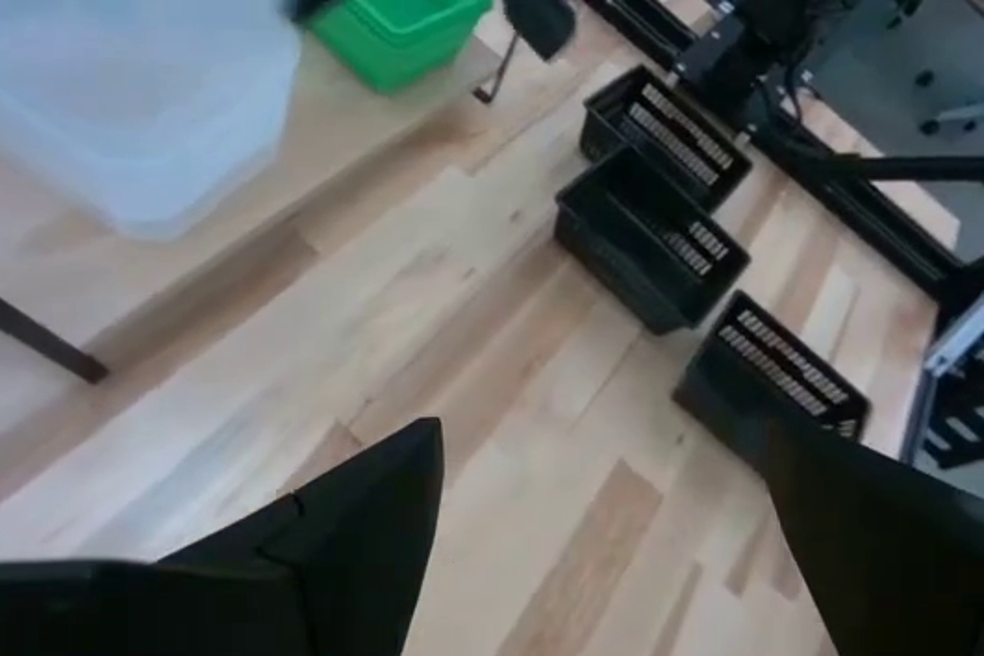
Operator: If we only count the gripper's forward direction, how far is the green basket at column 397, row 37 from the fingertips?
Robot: Approximately 14.1 in.
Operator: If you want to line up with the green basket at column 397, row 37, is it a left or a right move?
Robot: Left.
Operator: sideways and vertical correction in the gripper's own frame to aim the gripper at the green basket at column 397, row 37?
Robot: 4.5 in to the left; 4.3 in up.
